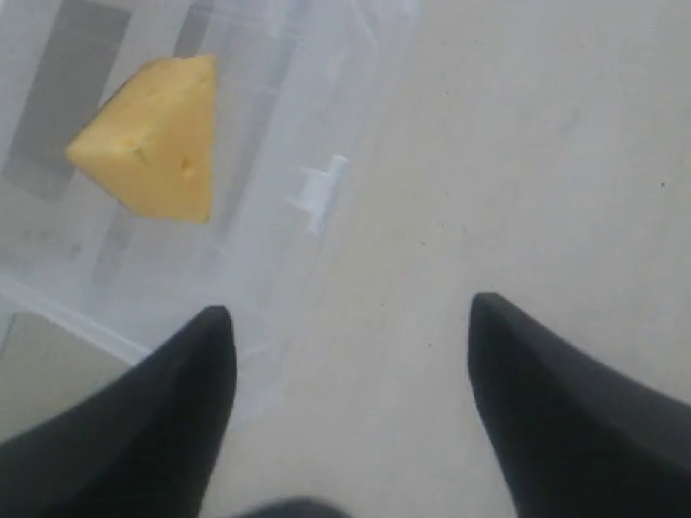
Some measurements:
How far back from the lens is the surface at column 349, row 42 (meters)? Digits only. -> 0.376
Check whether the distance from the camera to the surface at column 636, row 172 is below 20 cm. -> No
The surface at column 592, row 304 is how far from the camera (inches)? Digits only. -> 12.0
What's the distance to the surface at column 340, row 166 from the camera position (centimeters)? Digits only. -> 38.4
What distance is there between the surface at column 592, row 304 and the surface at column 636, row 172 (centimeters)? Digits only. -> 8.0
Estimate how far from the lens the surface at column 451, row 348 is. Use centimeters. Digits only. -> 33.3
